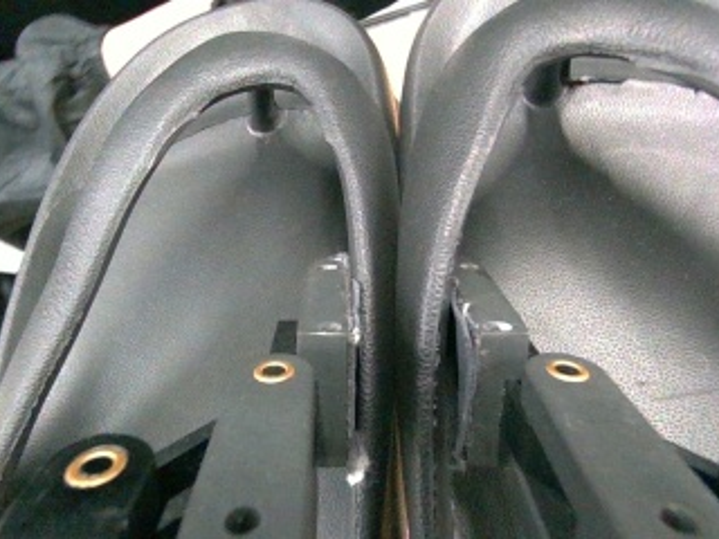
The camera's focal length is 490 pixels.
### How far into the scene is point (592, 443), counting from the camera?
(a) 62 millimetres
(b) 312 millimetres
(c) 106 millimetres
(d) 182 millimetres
a

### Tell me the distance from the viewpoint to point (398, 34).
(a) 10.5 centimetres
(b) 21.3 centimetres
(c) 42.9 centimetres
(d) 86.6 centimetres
c

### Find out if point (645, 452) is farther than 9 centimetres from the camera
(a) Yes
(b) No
b

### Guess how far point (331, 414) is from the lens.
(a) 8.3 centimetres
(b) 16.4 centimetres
a

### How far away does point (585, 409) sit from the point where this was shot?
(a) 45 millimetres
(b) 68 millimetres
b

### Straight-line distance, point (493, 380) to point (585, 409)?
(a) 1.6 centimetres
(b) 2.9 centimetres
a

